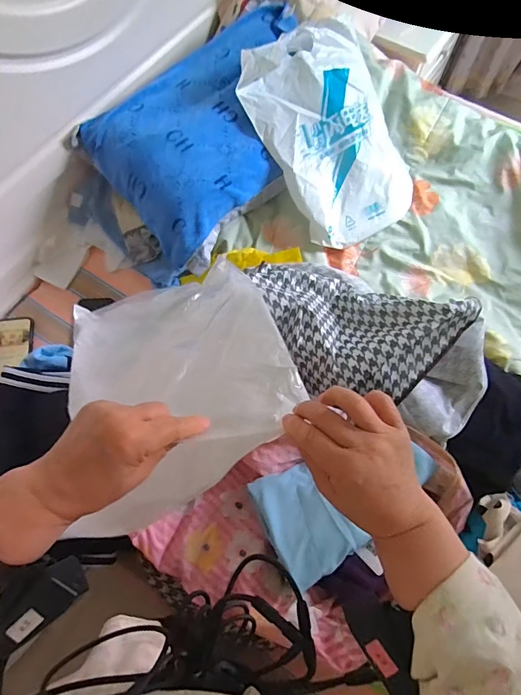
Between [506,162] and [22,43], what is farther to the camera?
[506,162]

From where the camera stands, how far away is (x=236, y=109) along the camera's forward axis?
2.694 feet

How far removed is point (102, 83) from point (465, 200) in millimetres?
806

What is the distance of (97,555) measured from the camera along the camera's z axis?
2.227ft

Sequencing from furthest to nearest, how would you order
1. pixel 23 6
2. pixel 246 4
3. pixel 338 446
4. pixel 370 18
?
1. pixel 370 18
2. pixel 246 4
3. pixel 23 6
4. pixel 338 446

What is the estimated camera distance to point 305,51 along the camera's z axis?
0.82 meters

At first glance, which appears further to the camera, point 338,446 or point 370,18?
point 370,18

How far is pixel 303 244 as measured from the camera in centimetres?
90.0

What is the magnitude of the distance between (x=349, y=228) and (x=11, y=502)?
78.1cm

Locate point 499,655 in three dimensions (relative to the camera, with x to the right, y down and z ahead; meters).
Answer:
(0.149, 0.191, 0.253)

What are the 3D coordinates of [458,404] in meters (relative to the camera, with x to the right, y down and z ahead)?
(0.334, 0.097, 0.687)

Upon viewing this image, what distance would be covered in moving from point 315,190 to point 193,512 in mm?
648

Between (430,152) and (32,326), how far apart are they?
984 millimetres

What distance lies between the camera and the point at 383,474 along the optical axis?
297 millimetres

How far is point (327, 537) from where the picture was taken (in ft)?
1.95

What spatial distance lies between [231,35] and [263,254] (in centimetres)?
48.1

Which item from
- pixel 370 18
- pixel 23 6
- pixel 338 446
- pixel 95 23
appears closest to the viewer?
pixel 338 446

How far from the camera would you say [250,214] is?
881 mm

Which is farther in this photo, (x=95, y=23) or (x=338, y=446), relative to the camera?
(x=95, y=23)

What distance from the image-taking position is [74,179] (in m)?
0.86

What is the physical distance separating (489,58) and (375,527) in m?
1.83

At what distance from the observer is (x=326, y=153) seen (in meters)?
0.84

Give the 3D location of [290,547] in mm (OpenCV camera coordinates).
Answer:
(43, 290, 589)
